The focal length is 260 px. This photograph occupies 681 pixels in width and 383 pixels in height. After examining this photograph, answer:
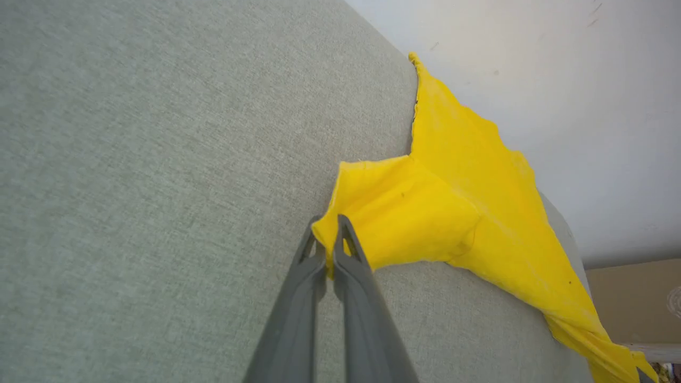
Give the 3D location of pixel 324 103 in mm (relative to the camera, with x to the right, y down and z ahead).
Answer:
(-12, -63, 212)

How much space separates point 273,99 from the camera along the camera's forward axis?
185 mm

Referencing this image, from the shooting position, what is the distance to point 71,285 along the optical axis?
0.104 m

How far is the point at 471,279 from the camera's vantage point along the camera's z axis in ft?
0.777

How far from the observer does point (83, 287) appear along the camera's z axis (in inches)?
4.15

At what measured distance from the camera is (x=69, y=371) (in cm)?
9.6

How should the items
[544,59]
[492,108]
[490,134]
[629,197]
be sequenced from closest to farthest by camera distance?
[490,134] → [544,59] → [492,108] → [629,197]

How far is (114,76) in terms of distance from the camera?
0.135 metres

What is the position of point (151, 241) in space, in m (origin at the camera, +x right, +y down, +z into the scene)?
(-0.089, 0.028, 0.123)

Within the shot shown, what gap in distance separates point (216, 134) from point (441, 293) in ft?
0.672

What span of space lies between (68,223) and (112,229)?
16mm

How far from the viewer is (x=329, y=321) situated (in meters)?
0.158

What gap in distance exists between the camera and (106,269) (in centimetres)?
11.1

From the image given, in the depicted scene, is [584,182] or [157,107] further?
[584,182]

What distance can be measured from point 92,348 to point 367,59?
0.308m

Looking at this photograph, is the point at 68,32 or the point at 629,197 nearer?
the point at 68,32

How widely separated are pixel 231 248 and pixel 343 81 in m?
0.175

